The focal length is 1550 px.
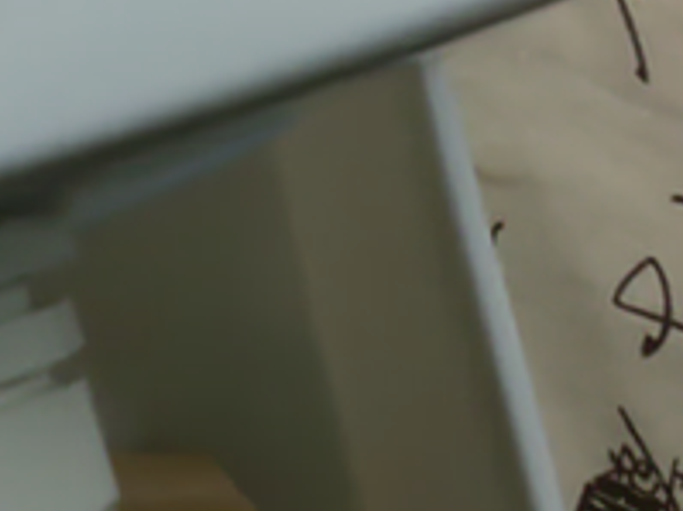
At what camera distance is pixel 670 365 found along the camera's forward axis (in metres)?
0.32

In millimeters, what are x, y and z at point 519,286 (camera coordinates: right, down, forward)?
(35, 6, 320)

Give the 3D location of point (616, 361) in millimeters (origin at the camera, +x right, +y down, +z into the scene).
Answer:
(53, 21, 321)

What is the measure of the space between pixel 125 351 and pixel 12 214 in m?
0.17

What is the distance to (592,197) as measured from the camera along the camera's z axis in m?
0.32

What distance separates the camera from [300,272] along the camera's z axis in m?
0.31

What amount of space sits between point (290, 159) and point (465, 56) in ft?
0.14

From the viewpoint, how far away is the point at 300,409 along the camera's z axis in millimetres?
308

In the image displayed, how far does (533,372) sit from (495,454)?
0.289 ft

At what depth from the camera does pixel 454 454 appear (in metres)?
0.25

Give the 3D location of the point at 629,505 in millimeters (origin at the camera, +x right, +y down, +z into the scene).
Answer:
(56, 49, 323)

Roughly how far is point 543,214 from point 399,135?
0.293 feet

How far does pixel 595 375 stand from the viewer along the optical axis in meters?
0.32

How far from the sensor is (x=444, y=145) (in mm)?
222

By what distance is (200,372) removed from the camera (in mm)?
303

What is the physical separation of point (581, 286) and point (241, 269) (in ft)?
0.22

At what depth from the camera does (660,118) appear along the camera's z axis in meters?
0.33
